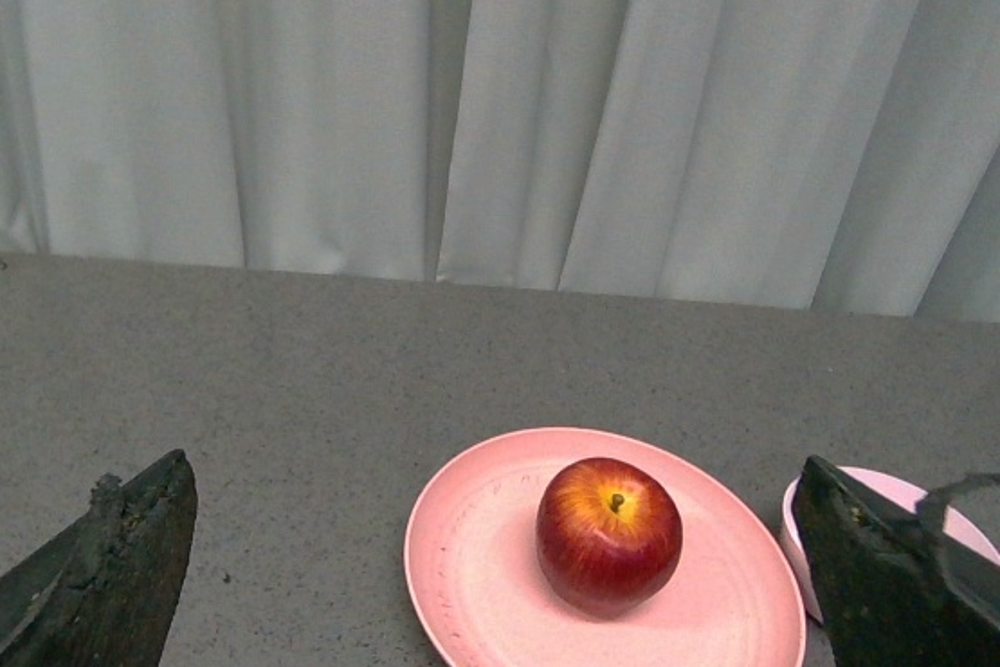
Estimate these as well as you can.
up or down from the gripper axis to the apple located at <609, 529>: Down.
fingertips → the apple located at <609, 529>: 30cm.
